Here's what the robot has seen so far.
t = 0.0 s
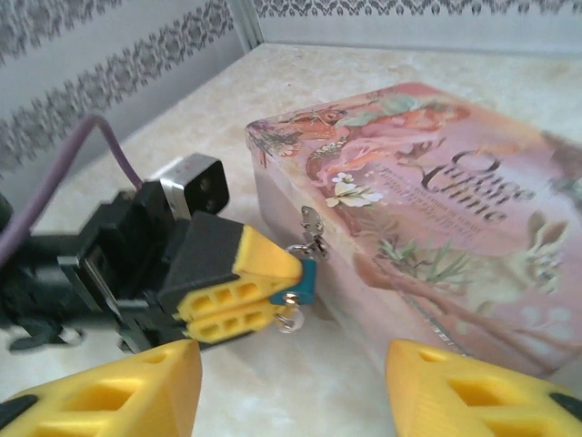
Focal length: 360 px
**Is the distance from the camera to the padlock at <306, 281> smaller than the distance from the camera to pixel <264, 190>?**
yes

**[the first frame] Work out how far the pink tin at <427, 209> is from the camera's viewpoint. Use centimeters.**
19.5 cm

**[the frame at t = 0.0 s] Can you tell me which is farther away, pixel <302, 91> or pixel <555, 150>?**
pixel <302, 91>

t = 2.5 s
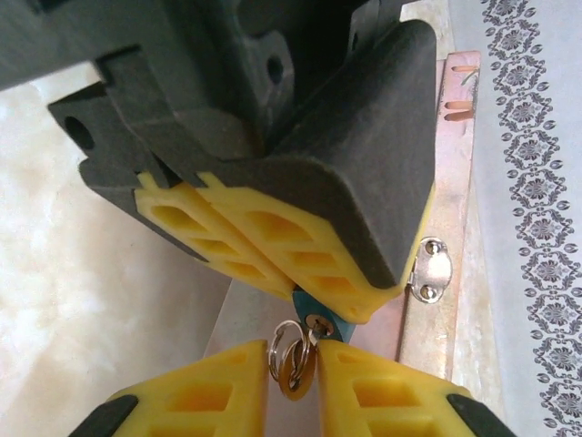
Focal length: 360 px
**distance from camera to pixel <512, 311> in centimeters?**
53.2 cm

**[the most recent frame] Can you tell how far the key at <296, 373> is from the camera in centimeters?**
9.2 cm

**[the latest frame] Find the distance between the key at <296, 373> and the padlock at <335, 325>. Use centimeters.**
1.6 cm

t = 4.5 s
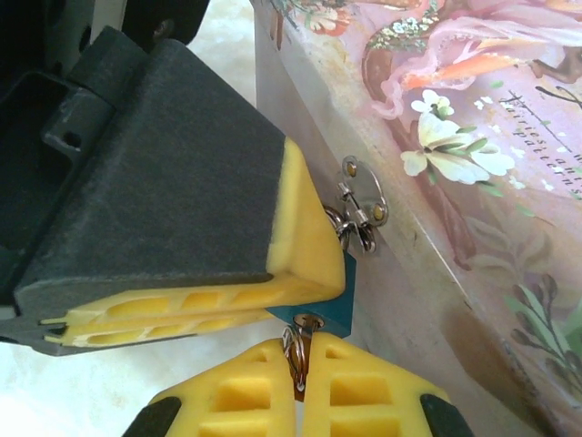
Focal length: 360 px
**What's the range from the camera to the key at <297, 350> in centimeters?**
8.2 cm

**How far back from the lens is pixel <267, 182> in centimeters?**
7.0 cm

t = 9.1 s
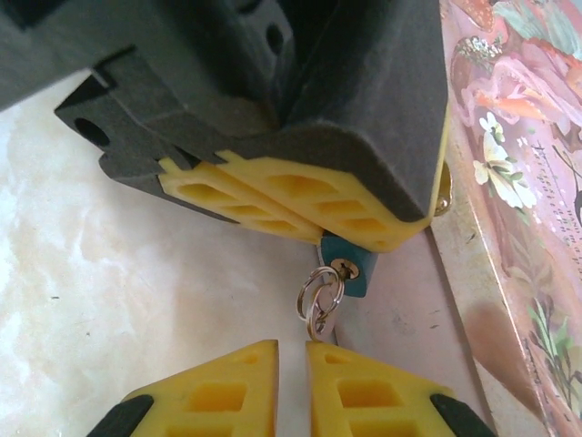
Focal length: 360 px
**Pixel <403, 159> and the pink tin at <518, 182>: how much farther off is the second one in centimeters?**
6.7 cm

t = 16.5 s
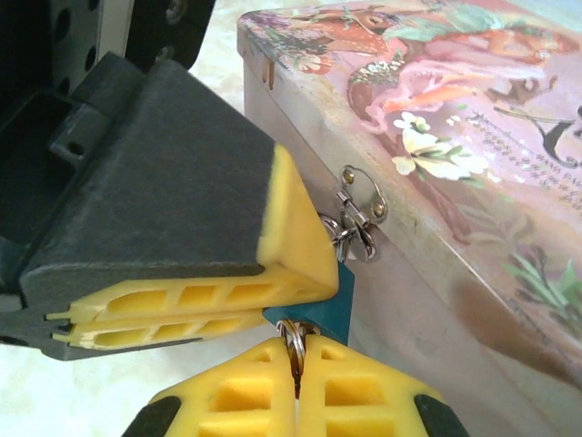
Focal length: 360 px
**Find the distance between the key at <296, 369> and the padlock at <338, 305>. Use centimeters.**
2.6 cm

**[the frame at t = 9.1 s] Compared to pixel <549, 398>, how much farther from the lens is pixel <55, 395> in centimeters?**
2.3 cm

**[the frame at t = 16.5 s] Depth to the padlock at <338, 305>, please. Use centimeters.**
9.7 cm

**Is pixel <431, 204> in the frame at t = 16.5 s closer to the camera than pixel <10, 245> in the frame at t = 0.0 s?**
yes

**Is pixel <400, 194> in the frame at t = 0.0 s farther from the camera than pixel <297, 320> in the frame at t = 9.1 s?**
yes

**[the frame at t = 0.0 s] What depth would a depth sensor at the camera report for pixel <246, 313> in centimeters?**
19.0 cm

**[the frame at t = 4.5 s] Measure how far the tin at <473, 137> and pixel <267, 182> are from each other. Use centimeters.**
5.7 cm

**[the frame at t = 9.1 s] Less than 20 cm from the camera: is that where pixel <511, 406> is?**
yes

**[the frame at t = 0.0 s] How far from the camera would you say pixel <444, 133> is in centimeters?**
25.1 cm

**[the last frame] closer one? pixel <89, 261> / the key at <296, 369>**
pixel <89, 261>

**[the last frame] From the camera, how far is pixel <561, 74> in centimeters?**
15.5 cm

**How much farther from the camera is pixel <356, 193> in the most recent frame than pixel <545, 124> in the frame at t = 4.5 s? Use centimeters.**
2.8 cm

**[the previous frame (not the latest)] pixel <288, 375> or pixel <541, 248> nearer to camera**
pixel <541, 248>

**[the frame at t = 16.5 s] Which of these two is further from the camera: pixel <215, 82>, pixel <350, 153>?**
pixel <215, 82>

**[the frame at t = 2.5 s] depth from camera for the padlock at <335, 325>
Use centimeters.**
9.2 cm

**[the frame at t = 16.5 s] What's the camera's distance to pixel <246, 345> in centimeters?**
17.4 cm

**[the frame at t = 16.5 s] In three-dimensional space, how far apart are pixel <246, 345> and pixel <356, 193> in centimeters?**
9.8 cm

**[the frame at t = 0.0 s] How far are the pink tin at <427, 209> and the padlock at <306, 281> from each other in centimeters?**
7.7 cm

